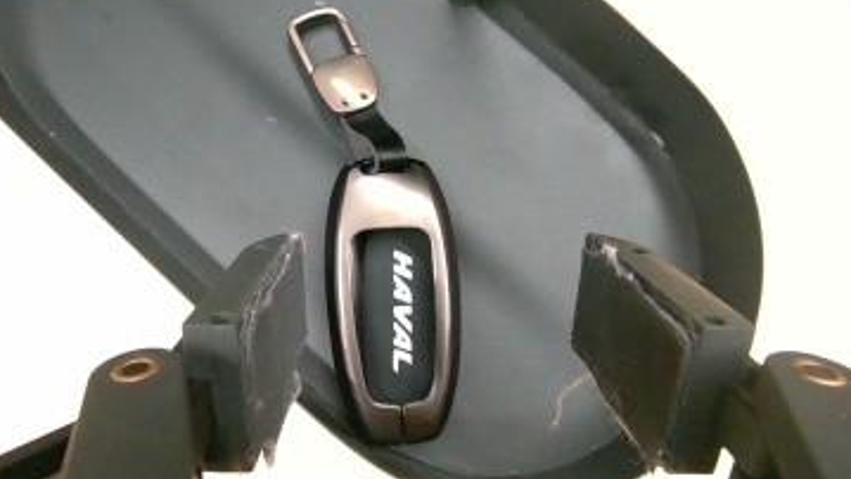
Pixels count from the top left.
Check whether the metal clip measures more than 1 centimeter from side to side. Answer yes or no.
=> yes
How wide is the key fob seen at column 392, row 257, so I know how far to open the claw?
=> 4 centimeters
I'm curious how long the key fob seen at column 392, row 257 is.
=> 9 centimeters
